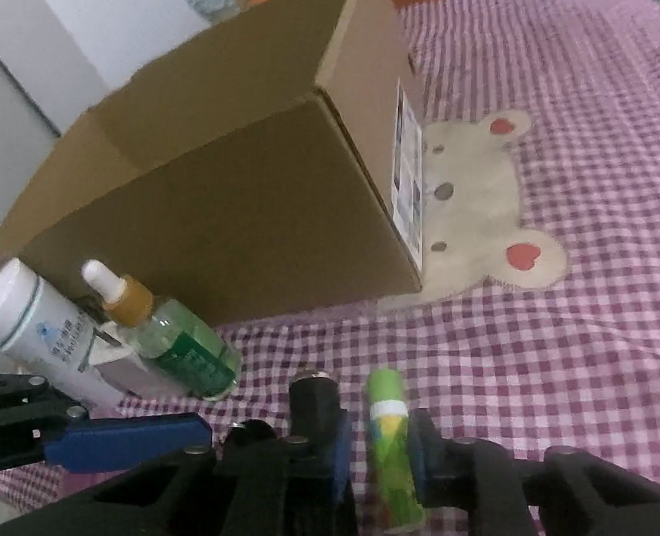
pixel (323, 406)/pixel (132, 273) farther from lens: Pixel (132, 273)
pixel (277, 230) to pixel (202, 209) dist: 33 mm
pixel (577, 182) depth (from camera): 210 mm
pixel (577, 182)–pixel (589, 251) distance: 47 mm
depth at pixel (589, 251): 183 mm
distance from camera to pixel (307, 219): 183 mm
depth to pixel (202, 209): 184 mm
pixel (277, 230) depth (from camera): 190 mm
